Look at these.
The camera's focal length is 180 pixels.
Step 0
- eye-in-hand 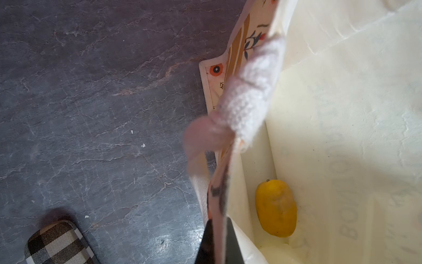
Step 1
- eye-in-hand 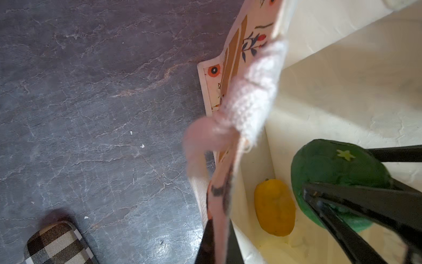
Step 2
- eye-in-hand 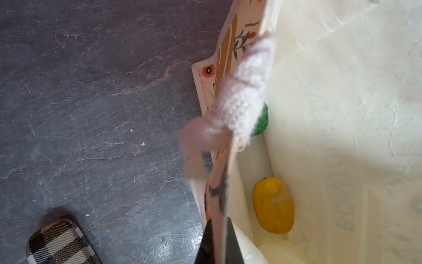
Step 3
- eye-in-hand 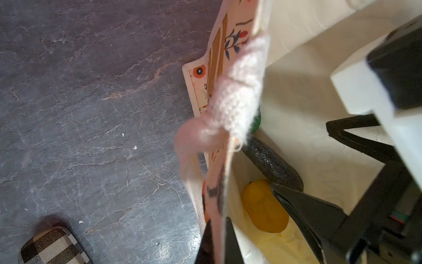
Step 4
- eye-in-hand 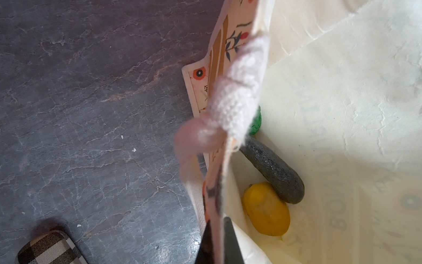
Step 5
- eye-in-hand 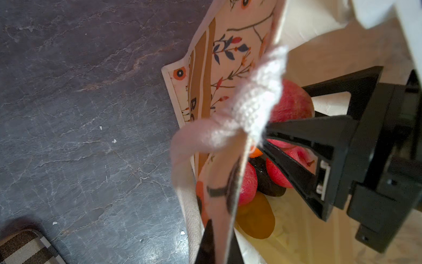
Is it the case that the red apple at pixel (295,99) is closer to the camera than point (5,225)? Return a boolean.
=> true
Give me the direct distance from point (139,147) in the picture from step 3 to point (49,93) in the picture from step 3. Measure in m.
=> approx 0.171 m
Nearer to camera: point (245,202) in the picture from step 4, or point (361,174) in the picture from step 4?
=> Point (361,174) in the picture from step 4 is nearer the lens.
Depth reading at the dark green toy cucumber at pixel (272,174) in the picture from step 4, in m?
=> The depth is 0.271 m.
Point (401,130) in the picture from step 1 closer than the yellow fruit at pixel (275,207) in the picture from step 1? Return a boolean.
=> true
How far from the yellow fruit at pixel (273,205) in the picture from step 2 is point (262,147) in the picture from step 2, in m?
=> Around 0.094 m, point to point.
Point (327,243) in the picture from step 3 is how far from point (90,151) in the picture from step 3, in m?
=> Close to 0.342 m.
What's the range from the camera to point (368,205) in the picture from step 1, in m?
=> It's roughly 0.091 m from the lens.
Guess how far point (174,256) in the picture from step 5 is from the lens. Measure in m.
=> 0.307 m, roughly.
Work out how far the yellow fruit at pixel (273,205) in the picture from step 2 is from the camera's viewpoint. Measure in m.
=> Roughly 0.279 m.
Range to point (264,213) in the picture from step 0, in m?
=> Roughly 0.284 m from the viewpoint.
